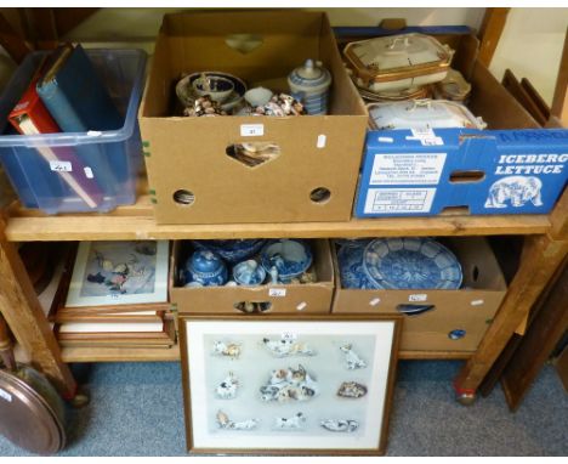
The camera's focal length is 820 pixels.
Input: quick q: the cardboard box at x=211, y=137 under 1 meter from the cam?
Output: No.
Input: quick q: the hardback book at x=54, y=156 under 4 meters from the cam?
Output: Yes.
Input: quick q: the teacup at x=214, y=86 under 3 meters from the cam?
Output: Yes.
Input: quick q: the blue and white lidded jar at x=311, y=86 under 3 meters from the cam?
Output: Yes.
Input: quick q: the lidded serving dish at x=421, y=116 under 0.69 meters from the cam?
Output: No.
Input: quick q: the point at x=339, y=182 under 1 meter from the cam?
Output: No.
